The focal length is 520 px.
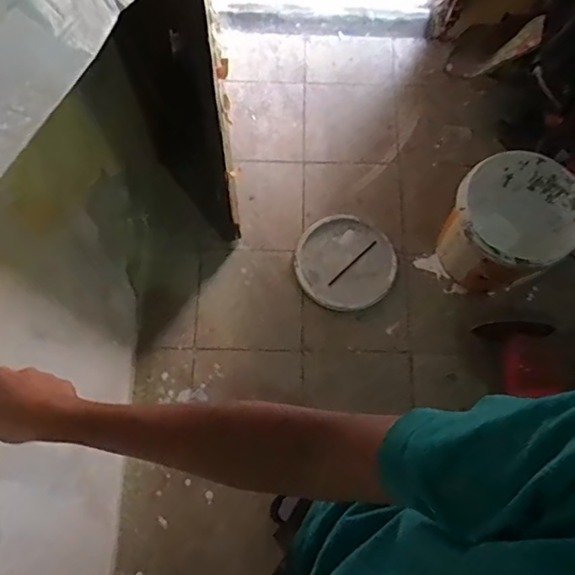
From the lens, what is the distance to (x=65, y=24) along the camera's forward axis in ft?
1.014

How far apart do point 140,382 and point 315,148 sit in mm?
940

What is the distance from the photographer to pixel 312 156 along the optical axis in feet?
5.754

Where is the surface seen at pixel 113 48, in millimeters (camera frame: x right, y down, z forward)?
(-419, -576, 1256)

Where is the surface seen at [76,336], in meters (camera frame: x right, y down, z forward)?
(-0.418, 0.098, 1.032)

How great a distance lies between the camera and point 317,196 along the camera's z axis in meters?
1.651

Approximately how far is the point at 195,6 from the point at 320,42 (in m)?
1.068

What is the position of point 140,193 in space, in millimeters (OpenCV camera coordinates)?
(-405, -259, 1436)

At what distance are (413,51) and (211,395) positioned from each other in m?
1.368

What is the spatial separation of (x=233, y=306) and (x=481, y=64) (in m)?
1.099

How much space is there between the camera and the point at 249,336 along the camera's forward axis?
151.0 centimetres

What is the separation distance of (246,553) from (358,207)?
105.5cm

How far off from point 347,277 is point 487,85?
0.772m

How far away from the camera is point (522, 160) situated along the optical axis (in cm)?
134.2

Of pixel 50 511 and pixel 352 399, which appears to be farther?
pixel 352 399

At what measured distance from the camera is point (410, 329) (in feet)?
5.062

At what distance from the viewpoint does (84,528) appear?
41.41 inches

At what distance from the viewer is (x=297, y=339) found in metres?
1.502

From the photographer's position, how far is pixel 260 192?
1617 mm

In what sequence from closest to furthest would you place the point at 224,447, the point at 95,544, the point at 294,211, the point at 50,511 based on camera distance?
the point at 224,447
the point at 50,511
the point at 95,544
the point at 294,211

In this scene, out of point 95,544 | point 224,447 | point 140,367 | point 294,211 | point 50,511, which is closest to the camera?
point 224,447

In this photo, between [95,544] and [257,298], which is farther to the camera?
[257,298]

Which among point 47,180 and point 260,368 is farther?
point 260,368
